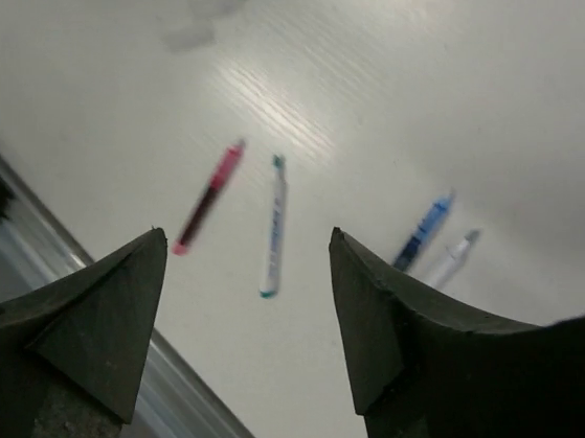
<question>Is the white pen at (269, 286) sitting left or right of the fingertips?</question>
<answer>right</answer>
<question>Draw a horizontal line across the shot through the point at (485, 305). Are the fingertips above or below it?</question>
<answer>above</answer>
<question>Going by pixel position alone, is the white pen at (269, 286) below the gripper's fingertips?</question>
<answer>yes</answer>
